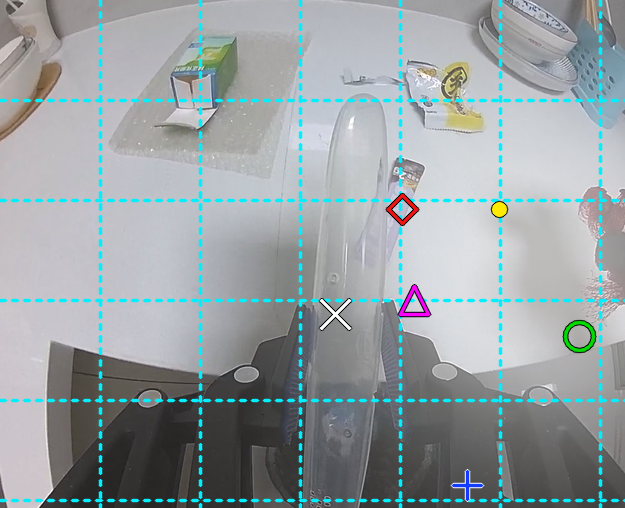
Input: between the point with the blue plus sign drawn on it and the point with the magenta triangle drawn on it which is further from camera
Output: Between the point with the blue plus sign drawn on it and the point with the magenta triangle drawn on it, the object deeper in the scene is the point with the magenta triangle drawn on it.
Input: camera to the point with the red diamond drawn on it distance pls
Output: The point with the red diamond drawn on it is at a depth of 248 millimetres.
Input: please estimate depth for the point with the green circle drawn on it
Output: The distance from the camera to the point with the green circle drawn on it comes out to 212 millimetres.
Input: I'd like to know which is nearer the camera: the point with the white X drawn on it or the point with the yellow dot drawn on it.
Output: Of the point with the yellow dot drawn on it and the point with the white X drawn on it, the one nearer the lens is the point with the white X drawn on it.
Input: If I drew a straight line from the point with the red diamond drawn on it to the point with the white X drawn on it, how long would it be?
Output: The distance from the point with the red diamond drawn on it to the point with the white X drawn on it is 157 millimetres.
